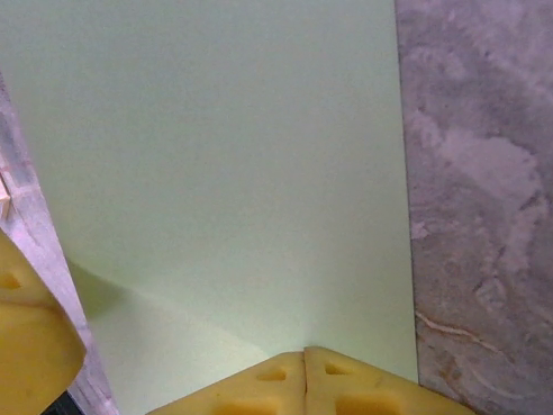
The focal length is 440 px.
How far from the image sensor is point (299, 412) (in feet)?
0.22

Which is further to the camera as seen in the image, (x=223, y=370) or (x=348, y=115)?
(x=223, y=370)

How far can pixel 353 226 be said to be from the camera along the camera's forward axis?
0.232 feet

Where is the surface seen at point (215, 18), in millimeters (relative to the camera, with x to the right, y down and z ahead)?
(-10, -32, 75)

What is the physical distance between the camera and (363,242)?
0.230ft

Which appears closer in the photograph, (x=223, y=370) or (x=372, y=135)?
(x=372, y=135)

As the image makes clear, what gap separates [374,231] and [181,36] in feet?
0.17

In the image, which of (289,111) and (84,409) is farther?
(84,409)

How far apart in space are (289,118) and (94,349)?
0.23 m

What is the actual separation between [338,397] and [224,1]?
0.220ft

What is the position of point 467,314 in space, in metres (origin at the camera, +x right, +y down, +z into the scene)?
(0.027, 0.015, 0.061)

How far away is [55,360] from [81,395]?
12.27 inches

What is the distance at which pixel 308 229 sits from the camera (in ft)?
0.26

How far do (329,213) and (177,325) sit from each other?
0.07m

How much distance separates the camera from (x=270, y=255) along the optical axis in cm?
8.7

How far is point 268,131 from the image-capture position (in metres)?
0.08

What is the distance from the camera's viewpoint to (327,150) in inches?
2.71

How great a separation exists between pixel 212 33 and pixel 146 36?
0.063 feet

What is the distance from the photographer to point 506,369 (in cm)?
5.9

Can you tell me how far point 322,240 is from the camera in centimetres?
7.7

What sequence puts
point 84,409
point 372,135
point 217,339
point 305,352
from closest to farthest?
point 372,135 < point 305,352 < point 217,339 < point 84,409

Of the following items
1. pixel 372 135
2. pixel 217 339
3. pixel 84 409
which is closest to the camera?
pixel 372 135

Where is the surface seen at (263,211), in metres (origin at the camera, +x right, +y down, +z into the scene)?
(-0.002, 0.001, 0.084)
